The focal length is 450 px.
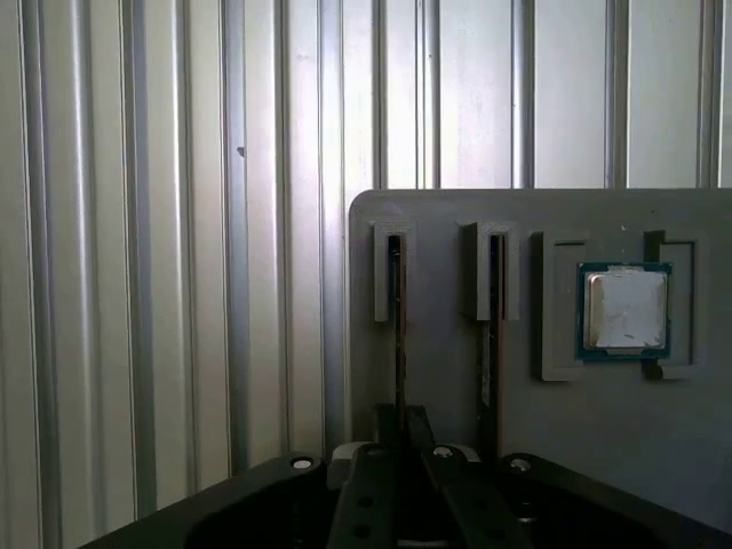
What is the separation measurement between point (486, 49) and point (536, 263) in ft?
0.292

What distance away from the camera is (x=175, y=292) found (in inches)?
7.23

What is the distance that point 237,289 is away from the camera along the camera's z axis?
184 mm

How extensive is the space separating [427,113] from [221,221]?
0.094 metres

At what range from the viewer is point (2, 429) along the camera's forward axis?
0.185 metres

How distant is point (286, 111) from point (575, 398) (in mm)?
163

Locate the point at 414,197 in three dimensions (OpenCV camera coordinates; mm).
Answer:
(19, -32, 175)

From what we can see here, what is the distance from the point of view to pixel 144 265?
183 millimetres

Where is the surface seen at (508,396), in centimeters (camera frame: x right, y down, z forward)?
(5.6, 4.6, 17.8)

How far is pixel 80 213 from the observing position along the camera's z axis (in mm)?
181

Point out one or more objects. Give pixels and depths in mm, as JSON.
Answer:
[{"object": "small square silver chip", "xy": [623, 309], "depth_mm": 167}, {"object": "flat grey holder plate", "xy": [446, 217], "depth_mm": 175}, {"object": "ram", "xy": [397, 320], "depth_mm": 171}, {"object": "ribbed aluminium table", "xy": [170, 230], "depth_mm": 182}]

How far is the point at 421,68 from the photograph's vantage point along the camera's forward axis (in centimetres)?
18.2

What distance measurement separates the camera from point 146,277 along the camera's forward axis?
18.3 cm

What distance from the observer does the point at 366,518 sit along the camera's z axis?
0.085m

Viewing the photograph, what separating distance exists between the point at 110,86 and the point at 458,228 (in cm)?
15.0

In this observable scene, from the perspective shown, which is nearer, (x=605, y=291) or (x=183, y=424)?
(x=605, y=291)
